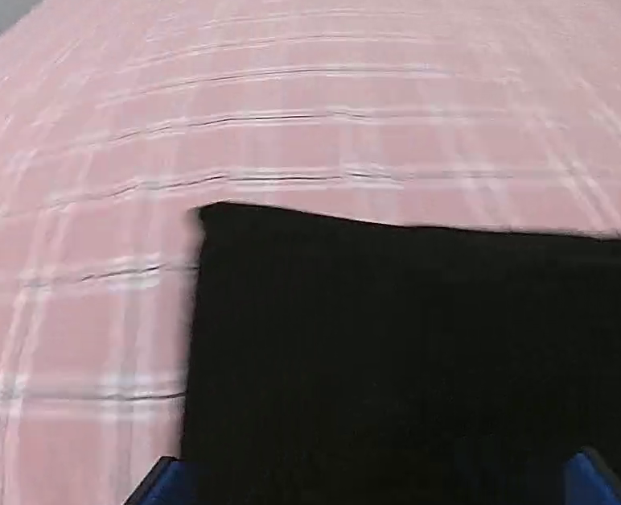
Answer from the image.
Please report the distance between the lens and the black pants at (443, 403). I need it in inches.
9.2 in
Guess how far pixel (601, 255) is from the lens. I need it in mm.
293 mm
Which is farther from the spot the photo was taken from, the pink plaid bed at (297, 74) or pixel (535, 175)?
The pink plaid bed at (297, 74)
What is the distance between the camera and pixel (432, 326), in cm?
26.6 cm
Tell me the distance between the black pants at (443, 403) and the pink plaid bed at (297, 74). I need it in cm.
37.6 cm
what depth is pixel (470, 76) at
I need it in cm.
47.7 cm
